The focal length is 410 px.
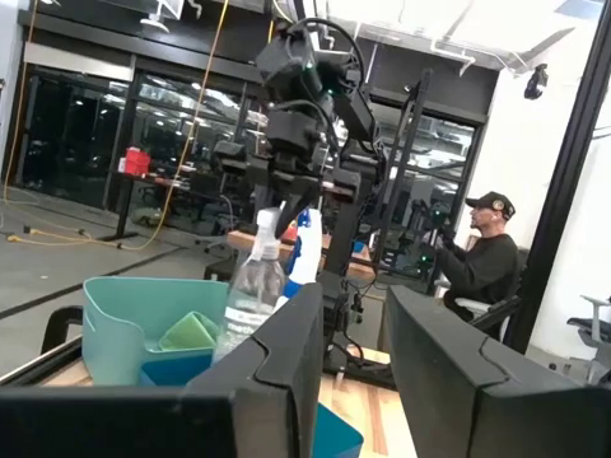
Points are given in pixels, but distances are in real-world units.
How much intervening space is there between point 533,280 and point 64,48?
6.094 meters

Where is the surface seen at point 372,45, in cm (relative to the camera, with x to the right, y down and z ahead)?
(82.5, -226.4, 505.3)

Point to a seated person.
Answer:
(484, 261)

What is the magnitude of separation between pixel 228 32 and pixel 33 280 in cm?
361.4

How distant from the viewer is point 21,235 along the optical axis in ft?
13.334

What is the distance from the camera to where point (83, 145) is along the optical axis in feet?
17.602

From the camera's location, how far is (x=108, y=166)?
17.646 feet

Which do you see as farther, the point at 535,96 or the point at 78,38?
the point at 78,38

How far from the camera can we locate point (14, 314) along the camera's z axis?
2.547 metres

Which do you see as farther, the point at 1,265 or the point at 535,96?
the point at 535,96

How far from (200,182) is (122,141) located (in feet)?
4.133

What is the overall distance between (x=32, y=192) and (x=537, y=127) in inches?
248.00

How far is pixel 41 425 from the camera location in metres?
0.036

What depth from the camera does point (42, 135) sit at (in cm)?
537.9

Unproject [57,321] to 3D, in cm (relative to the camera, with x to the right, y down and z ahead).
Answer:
(-41.7, 15.6, 70.5)

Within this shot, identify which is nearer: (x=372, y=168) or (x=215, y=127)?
(x=372, y=168)

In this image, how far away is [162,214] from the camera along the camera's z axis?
206.34 inches

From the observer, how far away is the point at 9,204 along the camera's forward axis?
16.780 ft
